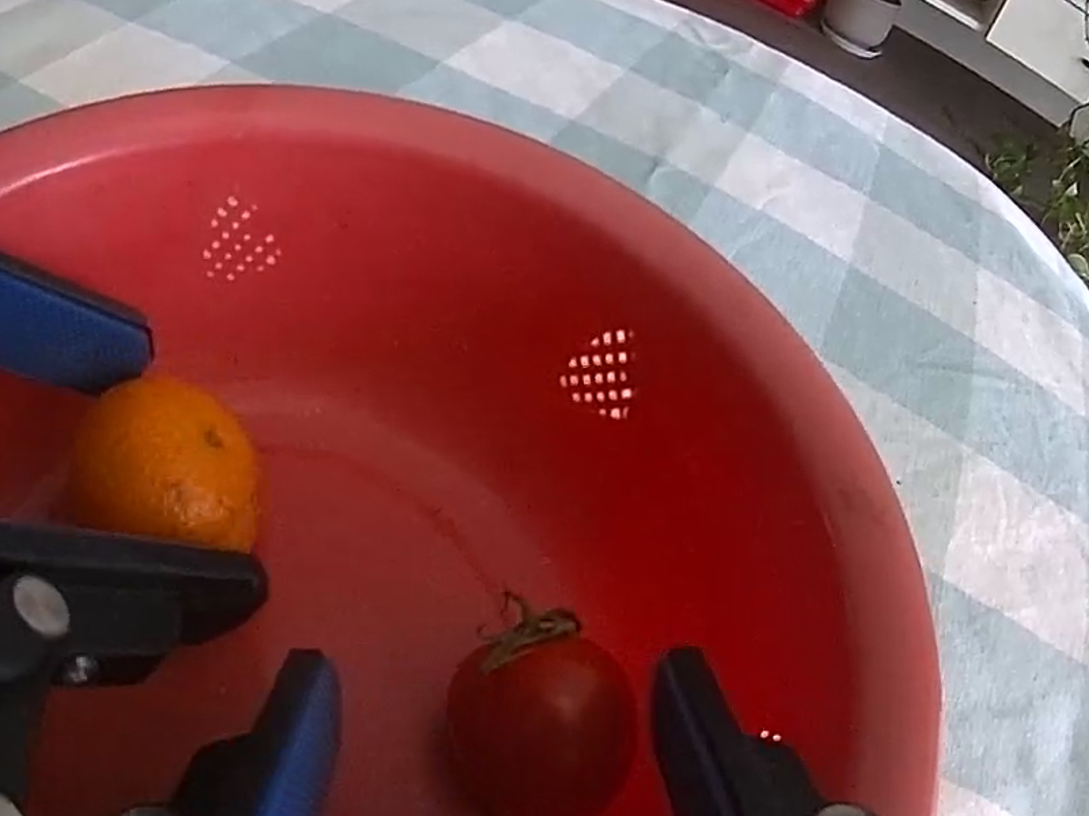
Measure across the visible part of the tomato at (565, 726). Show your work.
Actual size ≈ 3.1 cm
Edge pixels: (446, 693), (632, 745)
Size in the image = √((632 − 446)² + (745 − 693)²) = 193 px
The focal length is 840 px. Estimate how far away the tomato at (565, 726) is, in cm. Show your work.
Distance from the camera = focal length × actual size ÷ size in the image = 840 × 3.1 ÷ 193 = 13.5 cm
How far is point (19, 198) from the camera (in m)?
0.131
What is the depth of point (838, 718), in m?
0.108
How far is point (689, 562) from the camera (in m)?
0.146
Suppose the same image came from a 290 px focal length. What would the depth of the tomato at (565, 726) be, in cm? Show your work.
Distance from the camera = focal length × actual size ÷ size in the image = 290 × 3.1 ÷ 193 = 4.7 cm
